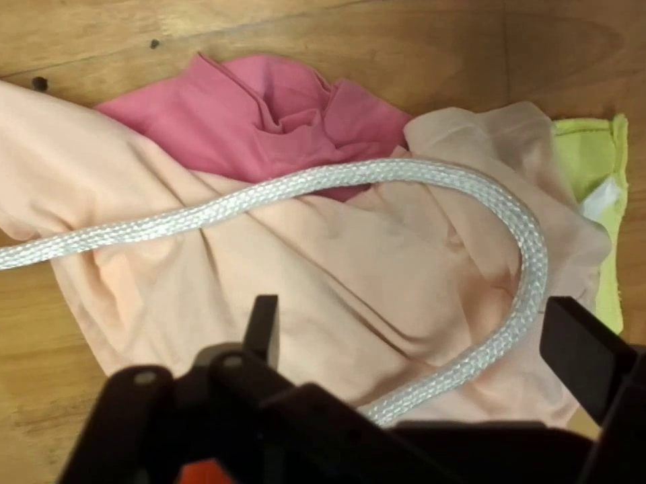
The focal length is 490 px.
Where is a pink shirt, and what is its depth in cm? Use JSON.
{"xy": [264, 128], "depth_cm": 28.5}
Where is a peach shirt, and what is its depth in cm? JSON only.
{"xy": [358, 275], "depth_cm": 28.5}
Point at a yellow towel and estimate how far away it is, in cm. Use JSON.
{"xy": [580, 154], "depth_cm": 31.8}
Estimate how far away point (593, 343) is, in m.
0.131
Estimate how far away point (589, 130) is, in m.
0.311
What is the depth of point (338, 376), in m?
0.292
